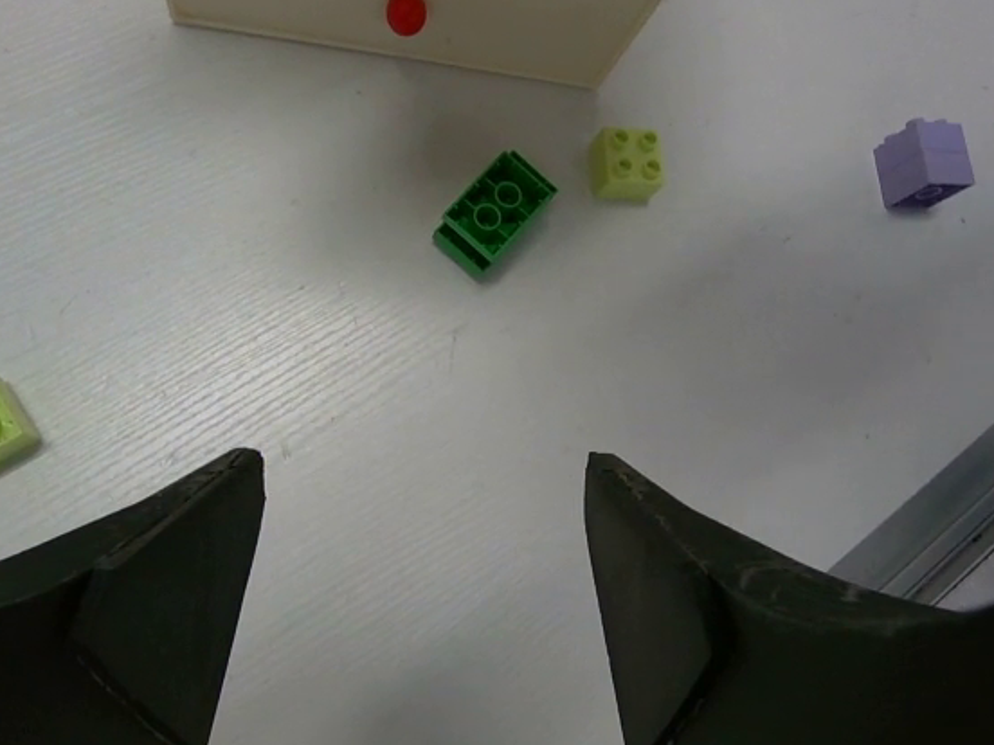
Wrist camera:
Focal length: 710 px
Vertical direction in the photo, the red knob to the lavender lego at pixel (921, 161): down.
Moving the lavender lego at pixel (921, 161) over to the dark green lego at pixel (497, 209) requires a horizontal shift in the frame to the left.
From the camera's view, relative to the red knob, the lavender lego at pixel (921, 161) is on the right.
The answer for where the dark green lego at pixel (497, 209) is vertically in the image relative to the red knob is down.
